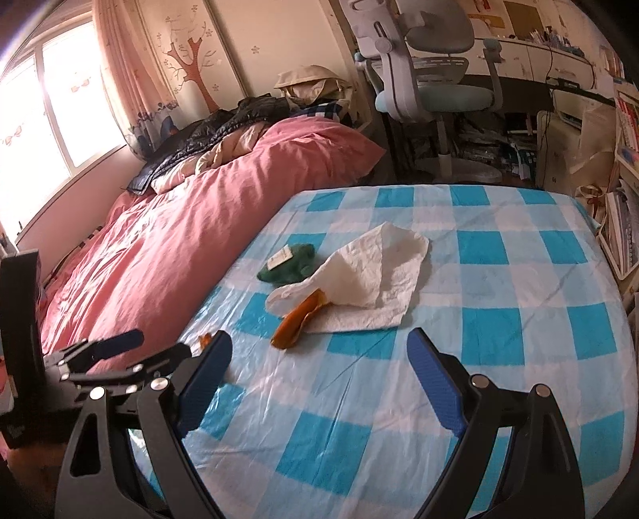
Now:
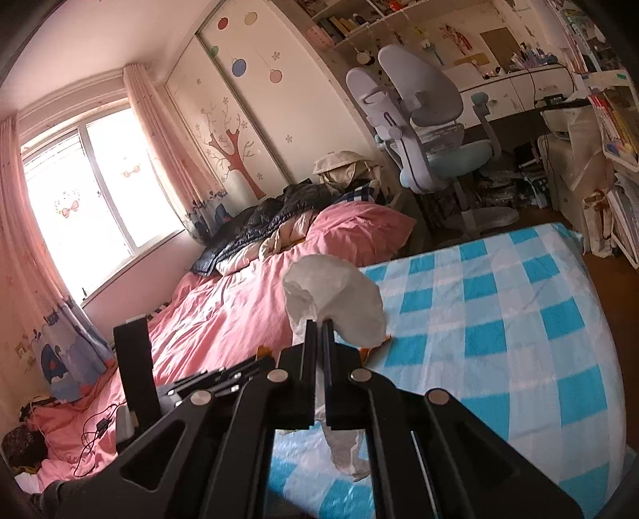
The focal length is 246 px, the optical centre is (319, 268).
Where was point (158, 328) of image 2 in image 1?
[87, 257]
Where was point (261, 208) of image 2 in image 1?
[209, 120]
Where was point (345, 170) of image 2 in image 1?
[312, 86]
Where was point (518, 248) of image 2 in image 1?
[531, 210]
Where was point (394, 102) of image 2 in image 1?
[391, 12]
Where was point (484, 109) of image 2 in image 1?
[496, 56]
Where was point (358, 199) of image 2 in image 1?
[321, 114]
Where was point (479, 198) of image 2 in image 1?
[456, 148]
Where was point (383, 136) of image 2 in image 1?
[366, 52]
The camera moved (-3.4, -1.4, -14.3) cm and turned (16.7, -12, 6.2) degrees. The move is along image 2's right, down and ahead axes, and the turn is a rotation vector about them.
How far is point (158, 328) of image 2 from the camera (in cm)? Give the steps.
Match in image 1: (87, 257)
Lens distortion: too large to triangulate
Estimated depth ≈ 103.4 cm
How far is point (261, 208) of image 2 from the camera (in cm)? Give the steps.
Match in image 1: (209, 120)
Lens distortion: too large to triangulate
Estimated depth ≈ 132.2 cm
